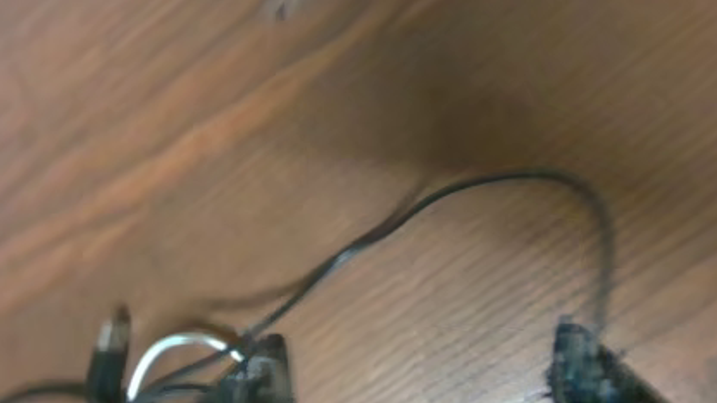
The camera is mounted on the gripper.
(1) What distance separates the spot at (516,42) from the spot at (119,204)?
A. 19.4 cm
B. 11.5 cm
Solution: A.
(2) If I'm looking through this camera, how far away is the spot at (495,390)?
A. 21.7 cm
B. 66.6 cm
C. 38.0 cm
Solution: A.
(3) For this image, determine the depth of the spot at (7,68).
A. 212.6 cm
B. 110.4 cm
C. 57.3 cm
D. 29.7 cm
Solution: D.
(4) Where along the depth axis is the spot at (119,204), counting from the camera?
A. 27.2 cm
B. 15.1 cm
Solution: A.
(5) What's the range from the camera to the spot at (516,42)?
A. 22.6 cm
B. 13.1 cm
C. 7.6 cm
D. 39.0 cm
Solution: A.
